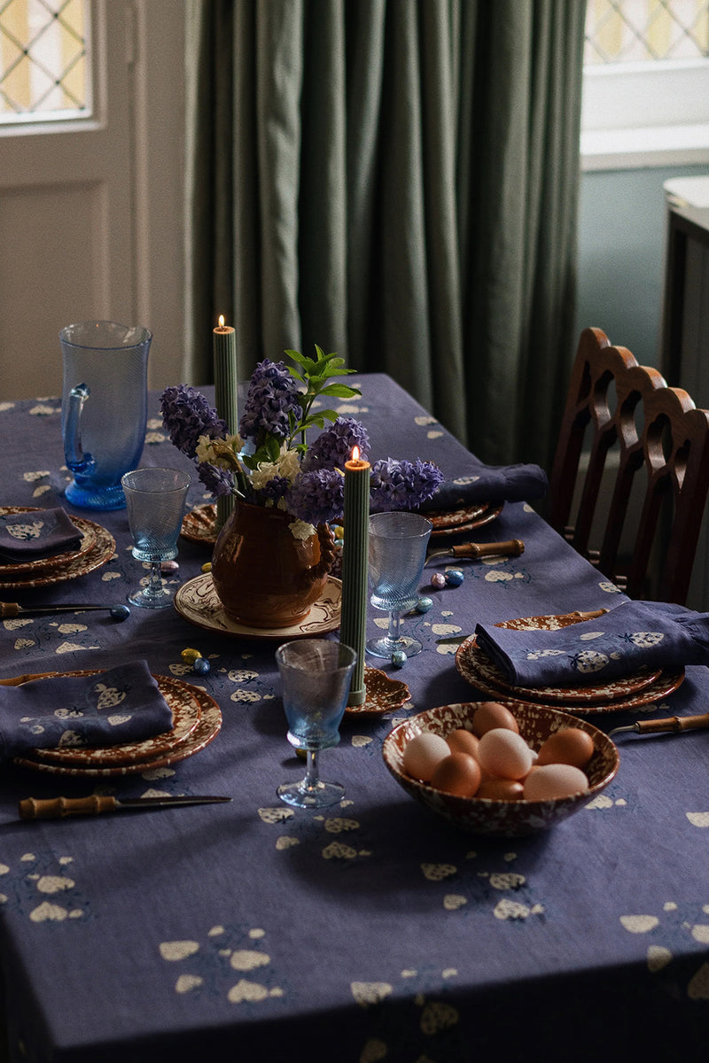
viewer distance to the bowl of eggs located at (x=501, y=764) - 6 ft
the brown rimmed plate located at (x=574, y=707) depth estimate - 7 ft
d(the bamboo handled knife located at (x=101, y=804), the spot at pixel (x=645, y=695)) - 2 ft
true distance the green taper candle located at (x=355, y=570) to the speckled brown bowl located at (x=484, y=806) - 1 ft
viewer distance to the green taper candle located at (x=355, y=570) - 6 ft
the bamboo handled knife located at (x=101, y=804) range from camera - 6 ft
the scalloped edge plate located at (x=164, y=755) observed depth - 6 ft
